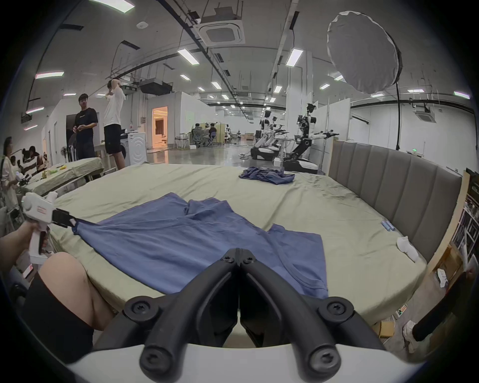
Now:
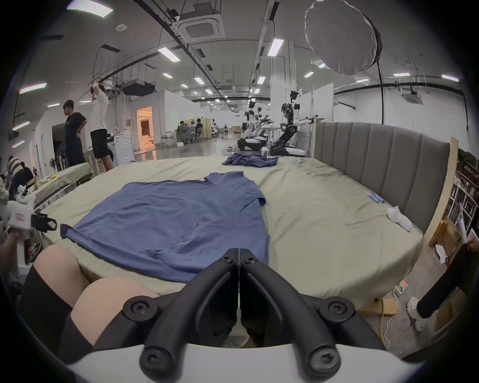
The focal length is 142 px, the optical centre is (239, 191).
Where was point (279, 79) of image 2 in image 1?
[295, 90]
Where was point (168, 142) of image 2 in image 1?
[181, 144]
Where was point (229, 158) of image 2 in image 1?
[246, 171]
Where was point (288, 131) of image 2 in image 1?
[302, 144]
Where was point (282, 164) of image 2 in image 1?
[298, 182]
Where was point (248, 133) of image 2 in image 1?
[262, 142]
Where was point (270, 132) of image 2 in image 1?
[283, 142]
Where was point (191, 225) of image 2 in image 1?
[213, 247]
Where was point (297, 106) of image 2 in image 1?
[313, 120]
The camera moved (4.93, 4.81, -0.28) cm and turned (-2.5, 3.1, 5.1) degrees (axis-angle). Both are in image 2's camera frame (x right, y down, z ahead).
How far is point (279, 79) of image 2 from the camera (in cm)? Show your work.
Match in image 1: (295, 90)
Lens distortion: too large to triangulate
Estimated depth: about 484.1 cm
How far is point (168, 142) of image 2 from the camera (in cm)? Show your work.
Match in image 1: (181, 144)
Lens distortion: too large to triangulate
Estimated depth: about 619.3 cm
